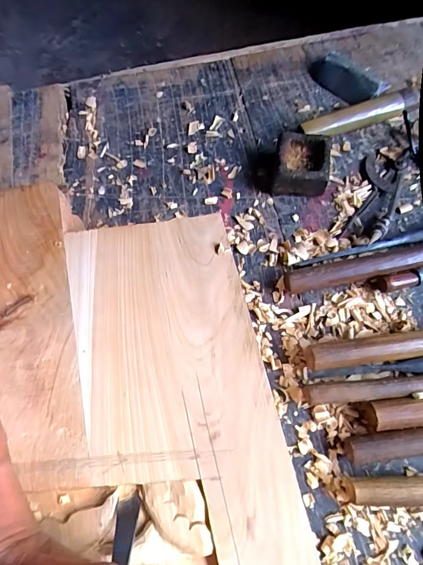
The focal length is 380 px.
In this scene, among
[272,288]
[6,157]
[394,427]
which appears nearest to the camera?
[394,427]

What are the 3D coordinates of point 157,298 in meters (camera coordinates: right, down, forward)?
(-0.034, 0.010, 0.241)

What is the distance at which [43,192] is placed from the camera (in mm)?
274

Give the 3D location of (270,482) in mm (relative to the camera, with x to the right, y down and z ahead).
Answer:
(31, 106, 204)

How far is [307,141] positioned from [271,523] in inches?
11.13

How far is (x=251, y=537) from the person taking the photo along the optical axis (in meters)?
0.196

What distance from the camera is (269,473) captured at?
0.675 ft

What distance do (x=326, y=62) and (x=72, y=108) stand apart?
257mm

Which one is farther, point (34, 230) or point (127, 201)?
point (127, 201)

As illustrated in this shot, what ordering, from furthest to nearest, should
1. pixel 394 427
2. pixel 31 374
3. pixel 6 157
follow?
pixel 6 157 > pixel 394 427 > pixel 31 374

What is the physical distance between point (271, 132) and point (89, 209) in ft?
0.610

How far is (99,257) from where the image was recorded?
0.255 metres

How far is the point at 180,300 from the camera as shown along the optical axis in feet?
0.793

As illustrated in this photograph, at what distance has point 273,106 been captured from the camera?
379mm

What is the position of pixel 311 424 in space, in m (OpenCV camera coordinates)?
(0.071, 0.100, 0.270)

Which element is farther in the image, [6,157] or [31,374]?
[6,157]

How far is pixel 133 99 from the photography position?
1.279 feet

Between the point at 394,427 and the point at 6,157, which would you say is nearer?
the point at 394,427

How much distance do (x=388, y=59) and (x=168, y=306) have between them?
0.356 meters

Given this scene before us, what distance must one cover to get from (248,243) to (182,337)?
12.3 centimetres

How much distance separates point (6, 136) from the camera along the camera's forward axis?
374 mm

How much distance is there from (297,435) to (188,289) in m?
0.129

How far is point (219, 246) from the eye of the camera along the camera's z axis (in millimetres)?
256
